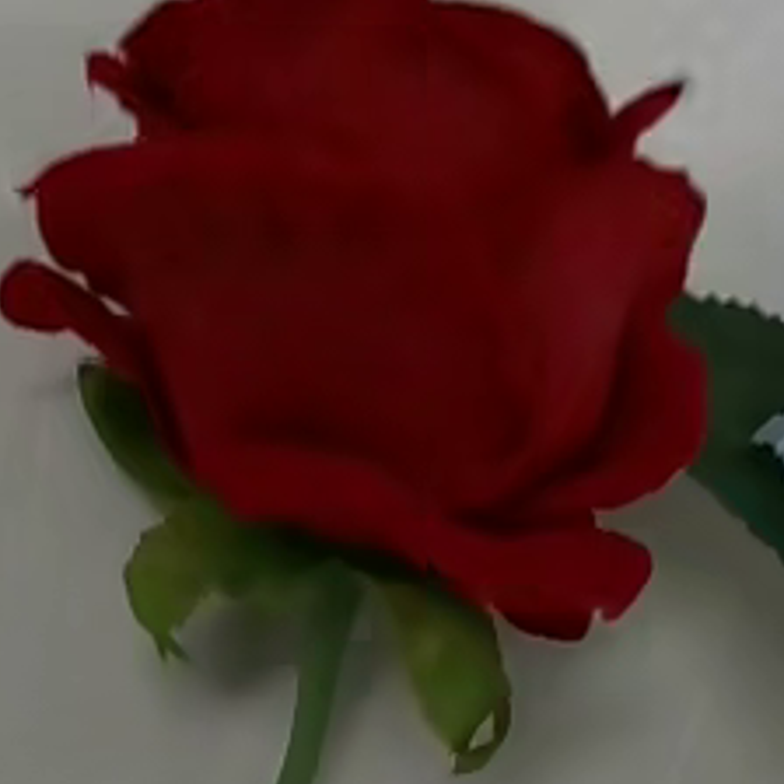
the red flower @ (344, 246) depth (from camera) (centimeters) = 14.3
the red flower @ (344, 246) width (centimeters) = 7.3
